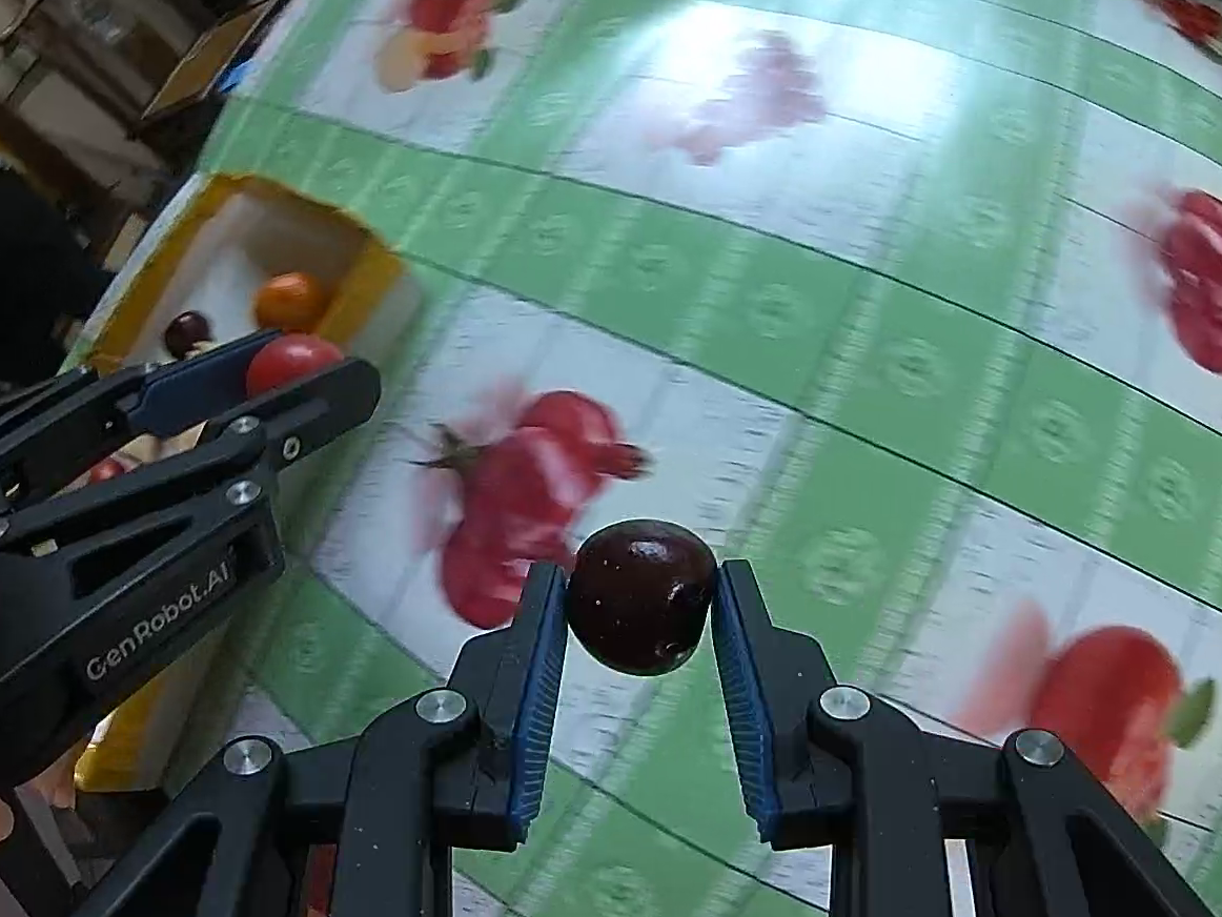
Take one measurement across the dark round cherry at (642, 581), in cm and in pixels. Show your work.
Physical size ≈ 2.9 cm
Endpoints: (616, 671), (660, 520)
Apparent size = sqrt((660 - 616)^2 + (671 - 520)^2) = 157 px
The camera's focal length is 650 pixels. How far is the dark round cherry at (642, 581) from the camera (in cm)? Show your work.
Depth = focal length * physical size / apparent size = 650 * 2.9 / 157 = 12.0 cm
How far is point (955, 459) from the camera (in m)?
0.19
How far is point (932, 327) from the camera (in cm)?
20.2
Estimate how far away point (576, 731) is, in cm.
18.9
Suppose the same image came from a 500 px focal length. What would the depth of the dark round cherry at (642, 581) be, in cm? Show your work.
Depth = focal length * physical size / apparent size = 500 * 2.9 / 157 = 9.2 cm
